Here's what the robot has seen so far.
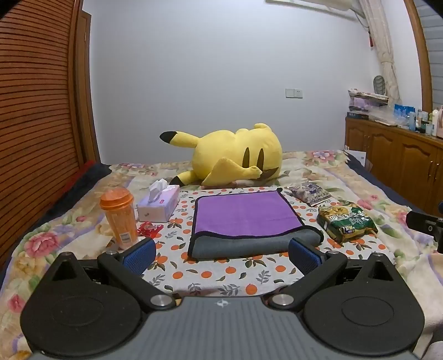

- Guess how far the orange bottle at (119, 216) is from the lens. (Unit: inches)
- 16.3 in.
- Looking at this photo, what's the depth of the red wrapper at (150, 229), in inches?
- 20.3 in.
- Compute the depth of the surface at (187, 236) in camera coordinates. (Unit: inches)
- 20.0 in.
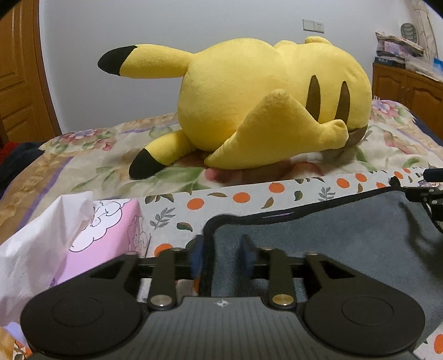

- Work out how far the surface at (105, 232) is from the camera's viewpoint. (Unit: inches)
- 5.5 in.
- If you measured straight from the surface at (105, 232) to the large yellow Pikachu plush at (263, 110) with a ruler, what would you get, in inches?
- 8.0 in.
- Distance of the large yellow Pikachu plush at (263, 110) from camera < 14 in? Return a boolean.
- True
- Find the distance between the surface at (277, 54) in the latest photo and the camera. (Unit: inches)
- 11.7 in.
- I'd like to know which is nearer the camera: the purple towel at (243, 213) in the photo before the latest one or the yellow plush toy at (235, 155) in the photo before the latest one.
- The purple towel.
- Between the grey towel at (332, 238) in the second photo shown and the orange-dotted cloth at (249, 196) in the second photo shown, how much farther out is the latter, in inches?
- 3.1 in.
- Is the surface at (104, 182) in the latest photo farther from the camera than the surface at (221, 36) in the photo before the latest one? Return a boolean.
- False
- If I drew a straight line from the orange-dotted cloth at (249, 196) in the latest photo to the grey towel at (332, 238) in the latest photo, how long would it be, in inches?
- 4.5 in.
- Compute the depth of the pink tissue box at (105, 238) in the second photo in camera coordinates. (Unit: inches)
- 5.3 in.
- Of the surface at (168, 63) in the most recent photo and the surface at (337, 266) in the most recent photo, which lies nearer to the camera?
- The surface at (337, 266) in the most recent photo.
